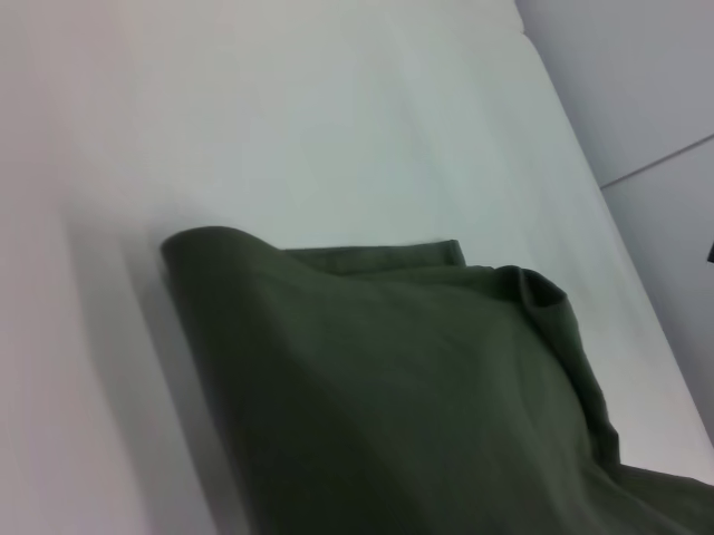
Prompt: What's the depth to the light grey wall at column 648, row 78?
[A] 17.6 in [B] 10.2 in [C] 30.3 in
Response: [C]

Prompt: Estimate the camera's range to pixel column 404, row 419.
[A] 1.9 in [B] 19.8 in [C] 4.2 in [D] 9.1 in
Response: [D]

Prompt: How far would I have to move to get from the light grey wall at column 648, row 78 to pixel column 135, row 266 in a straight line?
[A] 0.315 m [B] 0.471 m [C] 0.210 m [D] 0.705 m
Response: [D]

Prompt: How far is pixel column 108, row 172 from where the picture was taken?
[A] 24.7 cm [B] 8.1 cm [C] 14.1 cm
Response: [A]

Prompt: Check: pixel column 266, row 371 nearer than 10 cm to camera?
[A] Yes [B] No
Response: [B]

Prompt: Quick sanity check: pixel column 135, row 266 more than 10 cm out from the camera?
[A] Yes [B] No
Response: [A]

